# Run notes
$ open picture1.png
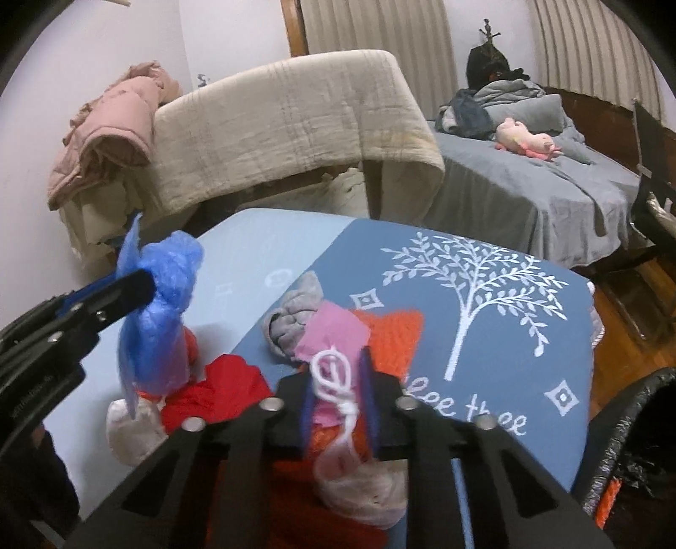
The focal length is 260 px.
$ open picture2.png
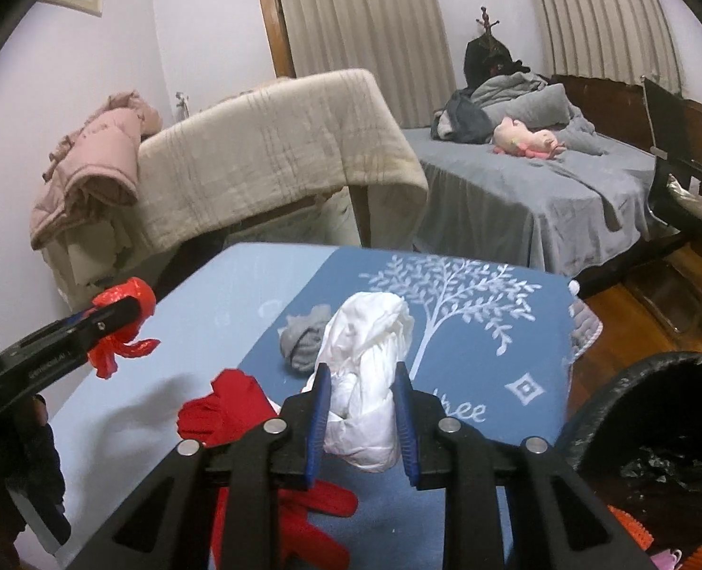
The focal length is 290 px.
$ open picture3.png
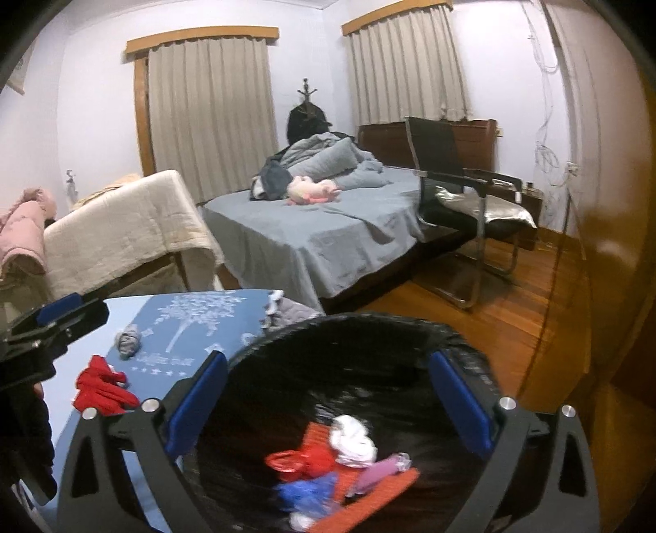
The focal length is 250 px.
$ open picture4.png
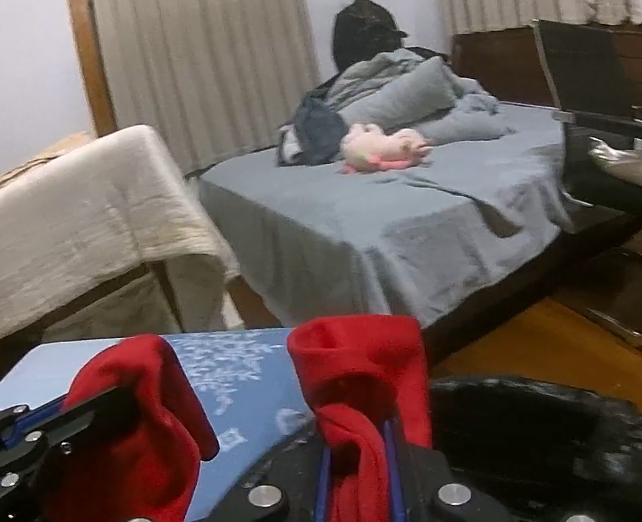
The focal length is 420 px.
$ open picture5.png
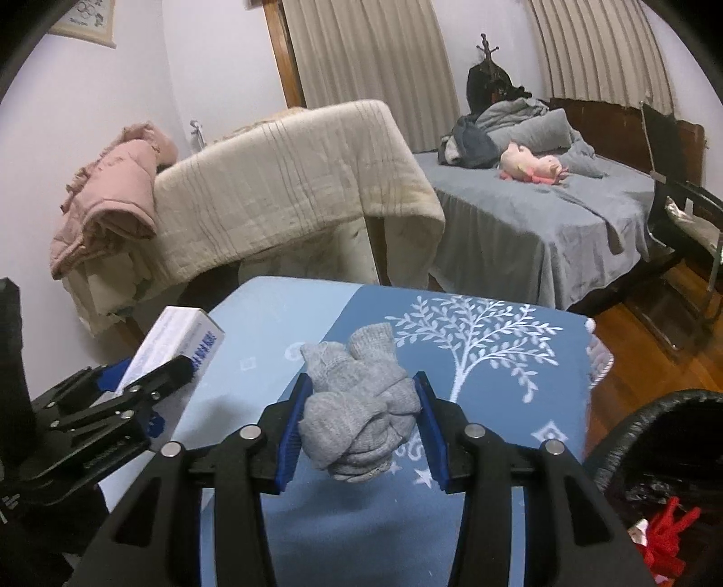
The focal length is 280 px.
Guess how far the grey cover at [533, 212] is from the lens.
649 mm
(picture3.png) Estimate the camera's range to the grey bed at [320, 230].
956 mm
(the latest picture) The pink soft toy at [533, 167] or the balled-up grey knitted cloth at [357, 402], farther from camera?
The pink soft toy
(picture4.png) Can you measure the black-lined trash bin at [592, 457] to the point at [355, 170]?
1208 mm
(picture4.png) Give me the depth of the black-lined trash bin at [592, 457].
219 mm
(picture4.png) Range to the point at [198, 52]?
2449 mm
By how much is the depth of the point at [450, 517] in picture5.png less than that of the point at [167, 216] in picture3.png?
527 mm
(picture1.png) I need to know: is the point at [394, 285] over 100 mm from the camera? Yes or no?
Yes
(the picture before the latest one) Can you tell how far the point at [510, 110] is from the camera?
2062 mm
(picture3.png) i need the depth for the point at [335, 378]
383 mm
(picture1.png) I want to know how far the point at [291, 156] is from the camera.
505 mm
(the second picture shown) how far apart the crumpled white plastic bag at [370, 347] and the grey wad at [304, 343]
127 mm
